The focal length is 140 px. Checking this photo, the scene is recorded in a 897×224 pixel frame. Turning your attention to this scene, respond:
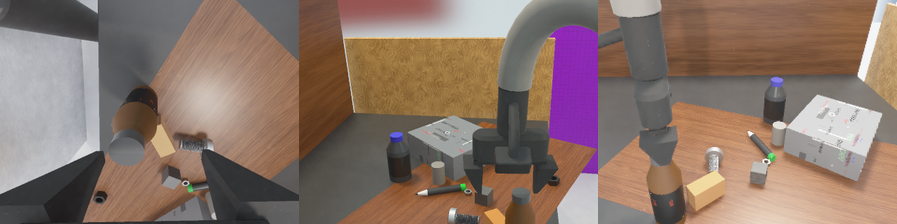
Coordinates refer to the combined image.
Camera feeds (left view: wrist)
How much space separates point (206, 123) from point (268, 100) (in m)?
0.117

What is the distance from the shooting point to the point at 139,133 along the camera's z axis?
4.97 inches

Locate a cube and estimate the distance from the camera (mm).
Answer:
(170, 177), 279 mm

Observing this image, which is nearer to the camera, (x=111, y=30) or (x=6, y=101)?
(x=111, y=30)

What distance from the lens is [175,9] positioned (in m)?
0.195

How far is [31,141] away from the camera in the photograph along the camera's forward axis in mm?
615

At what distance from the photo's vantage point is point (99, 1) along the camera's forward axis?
0.657 feet

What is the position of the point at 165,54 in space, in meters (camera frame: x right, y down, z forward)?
(0.028, -0.090, 0.219)

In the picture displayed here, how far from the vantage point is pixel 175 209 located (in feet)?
1.173

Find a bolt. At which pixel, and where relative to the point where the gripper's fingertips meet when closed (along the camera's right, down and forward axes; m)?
[197,145], offset (0.086, 0.024, 0.129)

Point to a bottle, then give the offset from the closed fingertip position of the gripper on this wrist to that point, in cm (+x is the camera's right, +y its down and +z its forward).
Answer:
(134, 126), offset (-1.7, -2.4, 0.9)

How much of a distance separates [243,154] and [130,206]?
30.2cm

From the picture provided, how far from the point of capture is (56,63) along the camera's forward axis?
68.7cm

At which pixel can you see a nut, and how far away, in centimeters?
(185,181), 32.2 centimeters

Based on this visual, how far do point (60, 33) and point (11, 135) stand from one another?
16.48 inches

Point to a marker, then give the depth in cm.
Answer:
(197, 186), 30.8 cm

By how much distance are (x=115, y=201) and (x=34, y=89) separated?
0.521m

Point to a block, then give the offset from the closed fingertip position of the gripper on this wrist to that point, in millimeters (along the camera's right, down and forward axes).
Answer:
[163, 139], offset (22, 8, 113)

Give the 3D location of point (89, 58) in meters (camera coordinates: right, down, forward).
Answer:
(-0.349, -0.323, 0.897)

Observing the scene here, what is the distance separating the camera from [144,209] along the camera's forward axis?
1.205 ft

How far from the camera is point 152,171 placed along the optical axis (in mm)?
315

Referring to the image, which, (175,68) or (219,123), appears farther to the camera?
(219,123)
